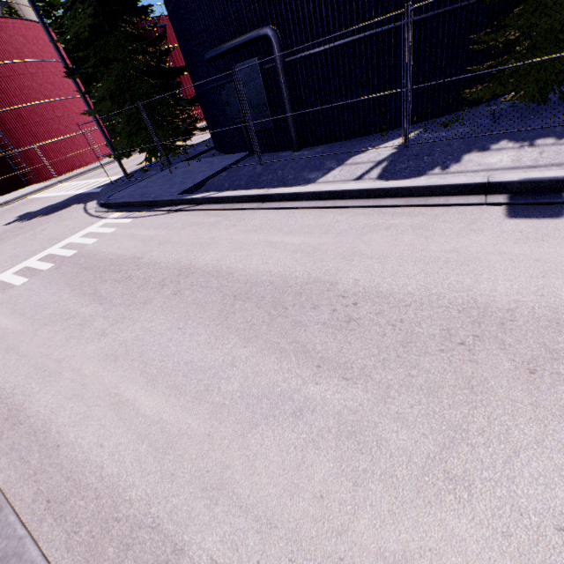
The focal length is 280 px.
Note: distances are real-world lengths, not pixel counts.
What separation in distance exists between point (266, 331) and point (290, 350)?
50cm

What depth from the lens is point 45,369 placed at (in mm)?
4320

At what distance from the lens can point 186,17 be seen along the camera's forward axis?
11523mm

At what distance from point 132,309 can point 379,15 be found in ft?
36.1

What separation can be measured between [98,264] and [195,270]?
131 inches

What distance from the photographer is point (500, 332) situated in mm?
2963

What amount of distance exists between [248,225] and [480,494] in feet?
20.1

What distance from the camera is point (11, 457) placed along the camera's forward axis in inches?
126

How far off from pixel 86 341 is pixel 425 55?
1239cm

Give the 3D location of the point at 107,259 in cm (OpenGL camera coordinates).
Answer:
(-457, 59, -737)

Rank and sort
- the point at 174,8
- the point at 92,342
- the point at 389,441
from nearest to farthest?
the point at 389,441 → the point at 92,342 → the point at 174,8

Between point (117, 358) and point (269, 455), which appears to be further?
point (117, 358)

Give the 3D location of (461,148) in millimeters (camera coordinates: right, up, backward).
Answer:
(4683, 3486, -7363)

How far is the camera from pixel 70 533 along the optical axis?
2432 millimetres

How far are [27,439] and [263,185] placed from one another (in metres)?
8.77

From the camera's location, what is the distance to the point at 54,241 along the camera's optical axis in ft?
33.0

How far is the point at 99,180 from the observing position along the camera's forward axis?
65.6ft

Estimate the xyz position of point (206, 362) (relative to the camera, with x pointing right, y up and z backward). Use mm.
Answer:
(-970, -1038, -3631)

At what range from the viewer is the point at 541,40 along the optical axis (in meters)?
7.88

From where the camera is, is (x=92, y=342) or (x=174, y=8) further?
(x=174, y=8)

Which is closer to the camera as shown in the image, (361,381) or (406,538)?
(406,538)

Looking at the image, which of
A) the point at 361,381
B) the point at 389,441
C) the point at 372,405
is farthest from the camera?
the point at 361,381

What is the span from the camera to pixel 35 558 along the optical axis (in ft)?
7.50
